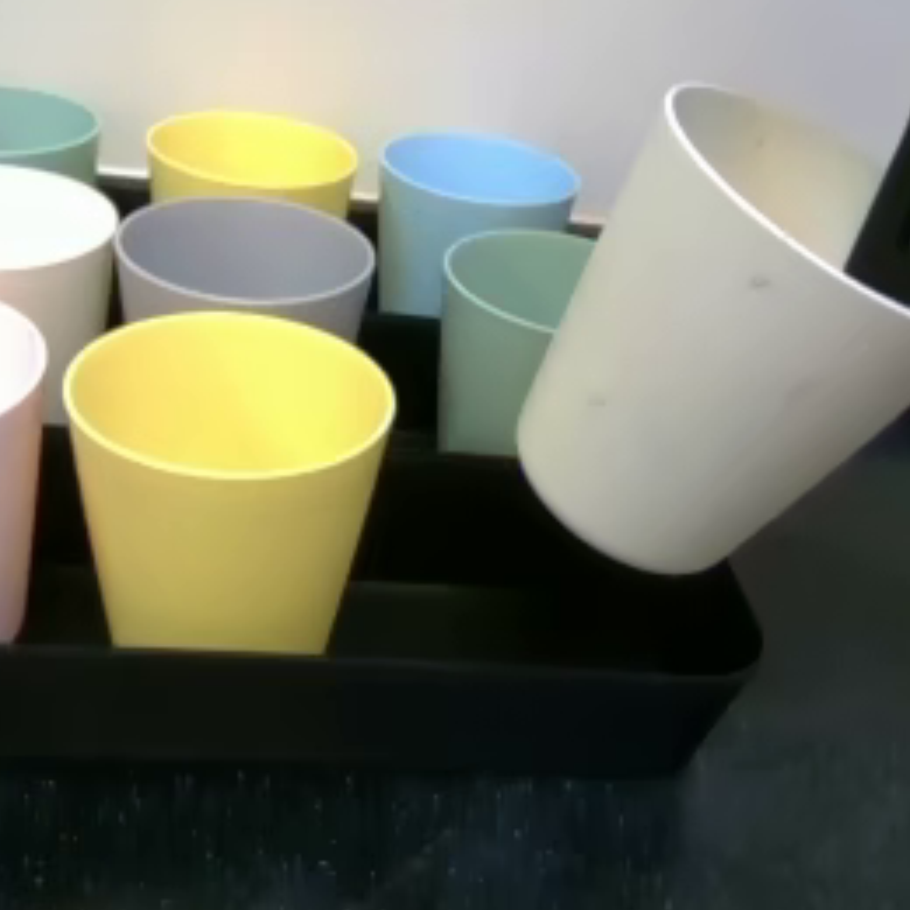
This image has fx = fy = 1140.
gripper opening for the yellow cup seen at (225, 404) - 0.07m.
